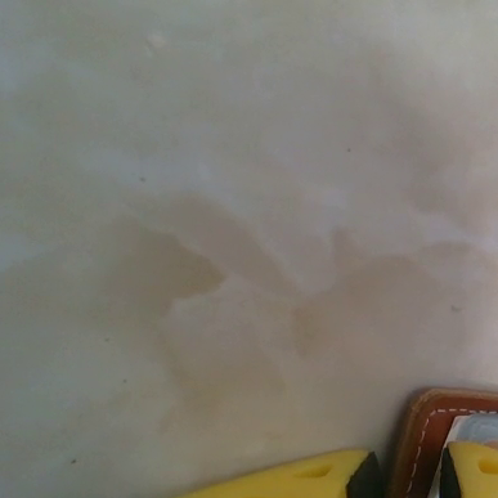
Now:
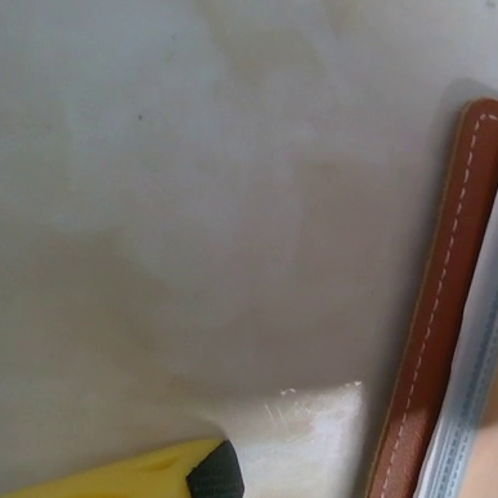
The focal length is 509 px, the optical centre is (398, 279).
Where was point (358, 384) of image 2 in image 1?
out of view
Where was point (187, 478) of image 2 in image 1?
on the gripper
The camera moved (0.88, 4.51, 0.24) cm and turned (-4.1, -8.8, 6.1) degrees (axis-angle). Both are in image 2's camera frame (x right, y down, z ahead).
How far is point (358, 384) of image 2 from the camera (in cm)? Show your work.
Same point in image 1: out of view, so can't triangulate
Depth ≈ 10.0 cm
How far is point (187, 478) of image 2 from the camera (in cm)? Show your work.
Same point in image 1: it moves with the camera, so can't triangulate
Depth ≈ 7.4 cm
